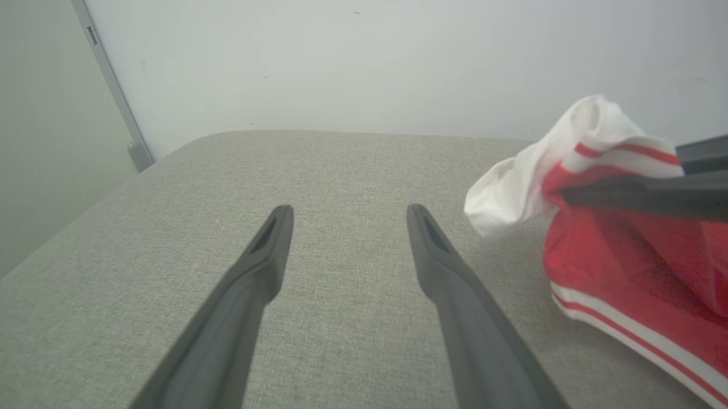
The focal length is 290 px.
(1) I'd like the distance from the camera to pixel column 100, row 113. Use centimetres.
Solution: 64 cm
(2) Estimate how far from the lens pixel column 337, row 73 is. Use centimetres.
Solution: 59 cm
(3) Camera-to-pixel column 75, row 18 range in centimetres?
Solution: 55 cm
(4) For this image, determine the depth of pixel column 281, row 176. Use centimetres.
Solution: 34 cm
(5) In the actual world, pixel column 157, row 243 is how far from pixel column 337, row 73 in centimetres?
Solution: 48 cm
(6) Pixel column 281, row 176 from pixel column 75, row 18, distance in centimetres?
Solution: 67 cm
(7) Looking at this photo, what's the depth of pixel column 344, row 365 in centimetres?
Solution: 17 cm
